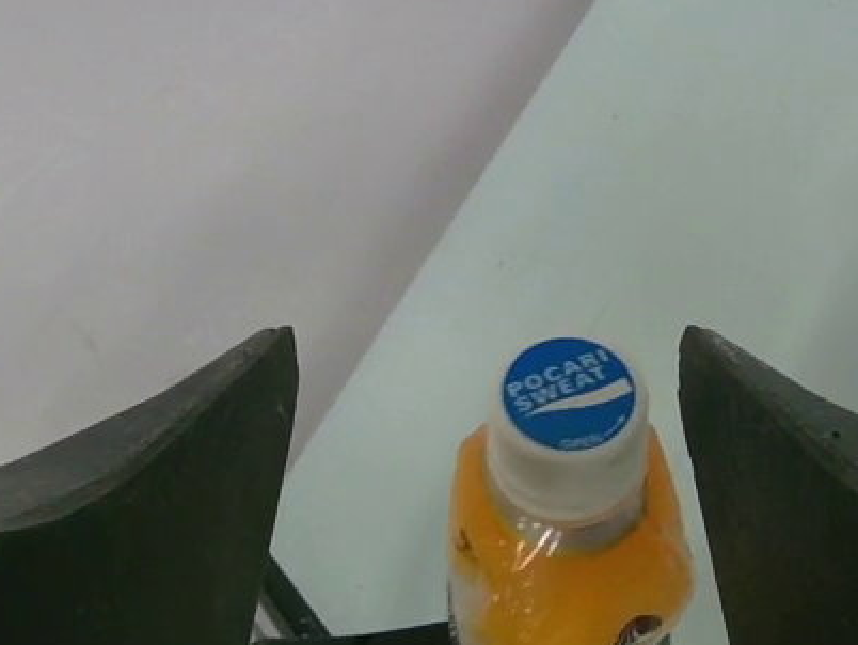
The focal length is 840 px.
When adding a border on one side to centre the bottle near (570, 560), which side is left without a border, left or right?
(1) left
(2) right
1
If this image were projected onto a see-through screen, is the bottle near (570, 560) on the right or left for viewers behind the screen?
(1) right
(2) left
2
